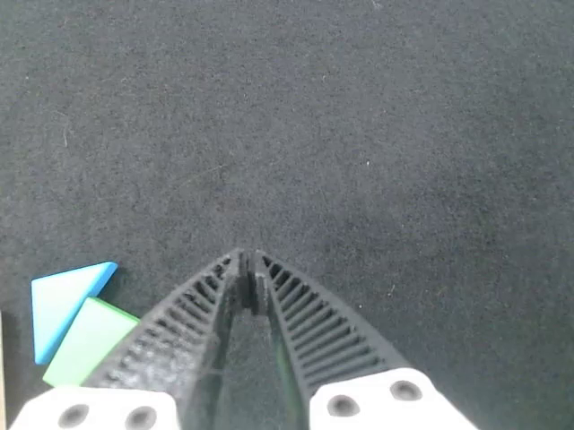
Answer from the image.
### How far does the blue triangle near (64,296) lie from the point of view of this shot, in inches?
Its depth is about 6.6 in.

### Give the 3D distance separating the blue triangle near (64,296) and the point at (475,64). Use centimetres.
Just about 20.5 cm.

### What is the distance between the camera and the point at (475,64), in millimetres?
Somewhere near 186 mm.

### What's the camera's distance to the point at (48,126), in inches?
Looks like 7.8 in.

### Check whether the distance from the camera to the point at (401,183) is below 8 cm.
No.

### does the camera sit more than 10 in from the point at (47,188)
No.

